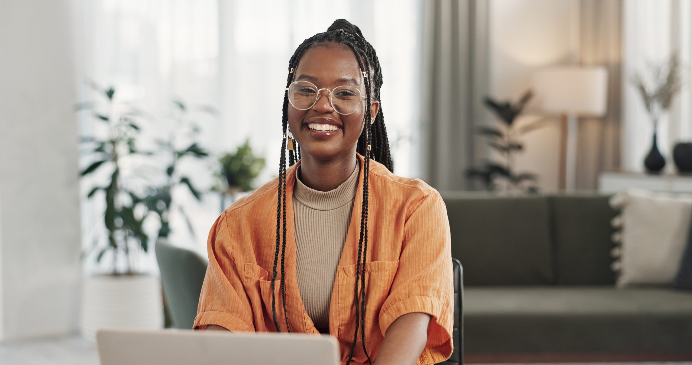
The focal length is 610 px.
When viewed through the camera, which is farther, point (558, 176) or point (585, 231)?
point (558, 176)

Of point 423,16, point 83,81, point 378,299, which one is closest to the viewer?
point 378,299

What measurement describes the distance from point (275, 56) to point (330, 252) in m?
2.75

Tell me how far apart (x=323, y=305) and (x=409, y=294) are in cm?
18

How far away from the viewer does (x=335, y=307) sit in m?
1.13

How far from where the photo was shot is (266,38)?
12.2 ft

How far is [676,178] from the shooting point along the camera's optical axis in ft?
11.7

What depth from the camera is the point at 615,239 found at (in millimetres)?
2598

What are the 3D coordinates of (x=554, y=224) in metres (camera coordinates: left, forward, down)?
(-0.91, 2.69, 0.18)

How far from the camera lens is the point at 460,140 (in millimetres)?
4215

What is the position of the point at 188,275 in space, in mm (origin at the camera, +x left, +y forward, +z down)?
(367, 1429, 215)

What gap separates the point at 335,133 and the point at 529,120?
3.66m

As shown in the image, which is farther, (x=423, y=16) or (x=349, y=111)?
(x=423, y=16)

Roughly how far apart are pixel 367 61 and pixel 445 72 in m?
3.03

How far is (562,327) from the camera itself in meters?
2.18

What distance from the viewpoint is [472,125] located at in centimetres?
428

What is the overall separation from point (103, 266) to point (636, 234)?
107 inches

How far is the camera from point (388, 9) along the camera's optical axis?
400cm

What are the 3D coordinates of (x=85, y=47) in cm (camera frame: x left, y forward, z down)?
(139, 328, -72)

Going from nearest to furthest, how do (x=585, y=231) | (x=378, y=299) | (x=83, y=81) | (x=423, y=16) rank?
(x=378, y=299) → (x=585, y=231) → (x=83, y=81) → (x=423, y=16)

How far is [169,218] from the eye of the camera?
322 centimetres

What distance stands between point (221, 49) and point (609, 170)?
2756mm

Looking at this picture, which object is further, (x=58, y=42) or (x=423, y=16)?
(x=423, y=16)
